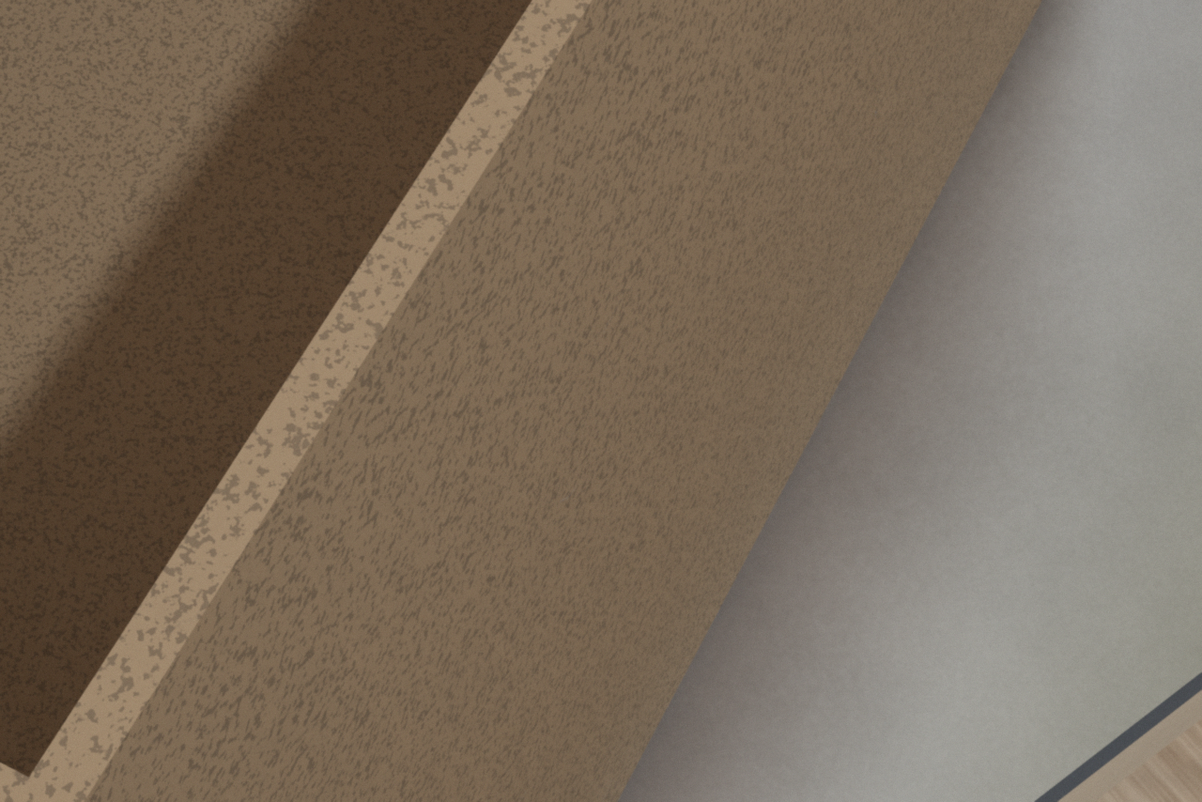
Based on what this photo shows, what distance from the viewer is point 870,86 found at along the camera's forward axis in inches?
13.14

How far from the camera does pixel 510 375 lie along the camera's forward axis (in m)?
0.223

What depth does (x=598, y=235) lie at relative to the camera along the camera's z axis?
0.758 feet

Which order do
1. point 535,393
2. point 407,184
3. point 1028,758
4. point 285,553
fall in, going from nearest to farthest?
1. point 285,553
2. point 535,393
3. point 1028,758
4. point 407,184

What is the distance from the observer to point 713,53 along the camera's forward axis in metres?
0.243

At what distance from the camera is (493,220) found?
19.8 cm

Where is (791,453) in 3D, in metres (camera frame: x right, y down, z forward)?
(0.032, 0.009, 0.412)

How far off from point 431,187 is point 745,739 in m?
0.226

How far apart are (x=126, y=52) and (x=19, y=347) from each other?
0.210ft

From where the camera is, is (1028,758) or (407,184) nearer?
(1028,758)

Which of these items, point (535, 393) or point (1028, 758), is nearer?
point (535, 393)

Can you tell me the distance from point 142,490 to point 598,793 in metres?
0.099

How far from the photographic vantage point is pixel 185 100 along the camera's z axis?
0.454 metres

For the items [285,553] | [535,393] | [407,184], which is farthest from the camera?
[407,184]

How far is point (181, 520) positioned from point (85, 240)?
59 mm

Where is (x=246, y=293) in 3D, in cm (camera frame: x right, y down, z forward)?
(-6.2, -1.9, 43.5)

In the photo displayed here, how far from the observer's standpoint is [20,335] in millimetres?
431

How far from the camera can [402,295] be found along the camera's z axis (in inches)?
7.27

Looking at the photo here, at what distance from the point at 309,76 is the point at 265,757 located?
0.271m

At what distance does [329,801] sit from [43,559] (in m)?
0.197

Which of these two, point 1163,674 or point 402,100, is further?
point 402,100

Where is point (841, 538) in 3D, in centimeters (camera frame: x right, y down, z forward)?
(4.1, 2.3, 41.7)

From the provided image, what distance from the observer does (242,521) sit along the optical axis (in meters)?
0.176
